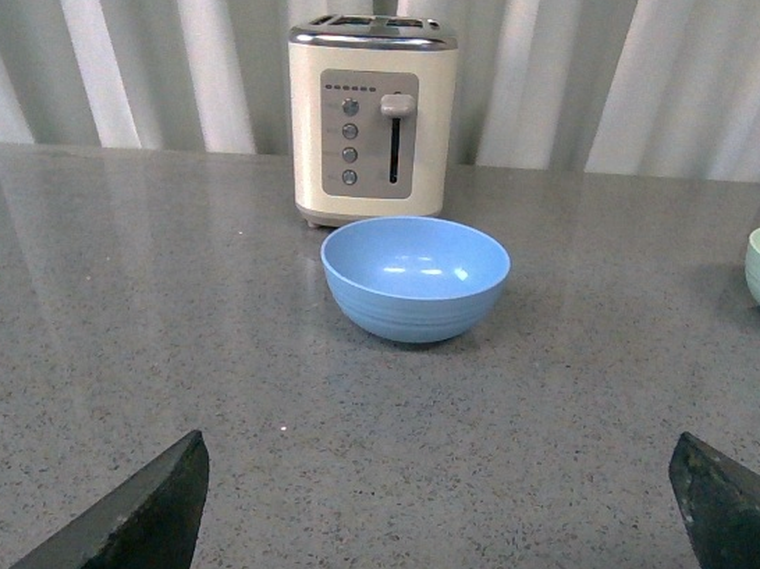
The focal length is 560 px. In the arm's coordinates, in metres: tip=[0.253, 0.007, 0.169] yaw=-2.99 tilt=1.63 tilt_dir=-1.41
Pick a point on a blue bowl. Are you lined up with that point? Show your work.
Blue bowl: pixel (414, 278)
Spot straight below the gripper: below the picture
Error right in the picture ~ 0.019 m
Error up in the picture ~ 0.339 m
Picture right, in the arm's axes = (cos(yaw), sin(yaw)) = (cos(-2.99), sin(-2.99)) = (-0.989, -0.151)
Picture up, in the arm's axes = (-sin(yaw), cos(yaw)) = (0.151, -0.989)
Move = error right * picture right + error up * picture up = 0.019 * (-0.989, -0.151) + 0.339 * (0.151, -0.989) = (0.032, -0.338) m
New position = tip + move = (0.253, 0.007) + (0.032, -0.338) = (0.285, -0.331) m
Distance to move = sqrt(0.032**2 + (-0.338)**2) = 0.340 m
Lined up (within 0.02 m)? 0.340 >= 0.02, so no
